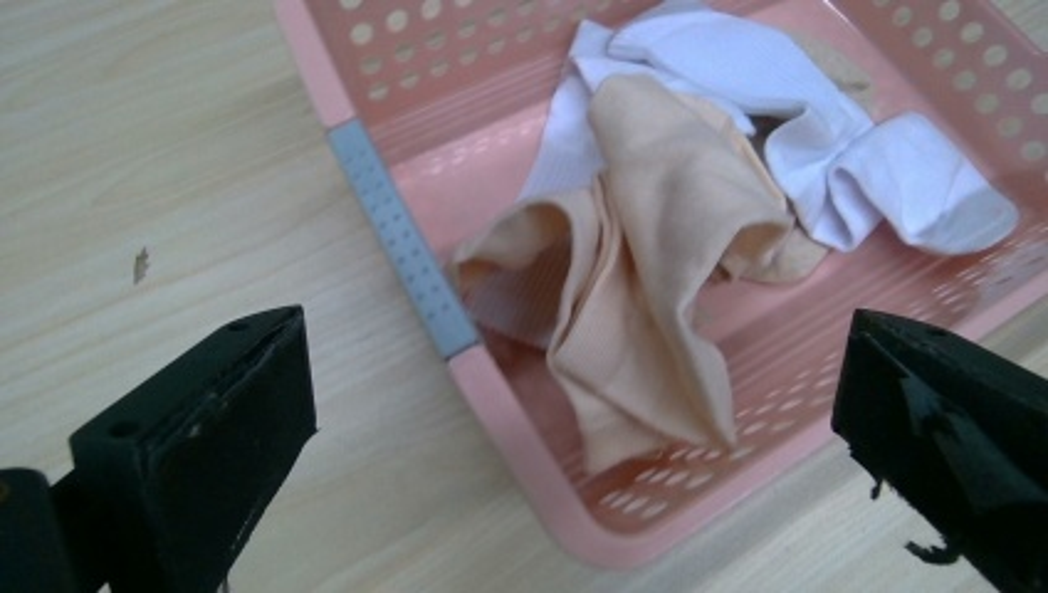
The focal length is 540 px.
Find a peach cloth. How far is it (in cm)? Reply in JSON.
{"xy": [656, 282], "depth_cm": 16.1}
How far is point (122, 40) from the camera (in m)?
0.267
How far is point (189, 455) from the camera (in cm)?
6.1
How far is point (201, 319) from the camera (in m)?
0.223
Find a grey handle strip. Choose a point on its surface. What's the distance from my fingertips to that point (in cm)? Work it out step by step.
Where the fingertips would meet: at (569, 332), depth ≈ 11.4 cm
Grey handle strip: at (401, 235), depth ≈ 14.9 cm
Ahead = object depth - fingertip depth = 14.9 - 11.4 = 3.5 cm
Right of the fingertips ≈ -4.4 cm
Down from the fingertips ≈ -2.4 cm
Distance = sqrt(ahead^2 + right^2 + down^2) = sqrt(3.5^2 + (-4.4)^2 + (-2.4)^2) = 6.1 cm
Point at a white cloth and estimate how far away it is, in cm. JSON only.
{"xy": [792, 124], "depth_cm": 22.1}
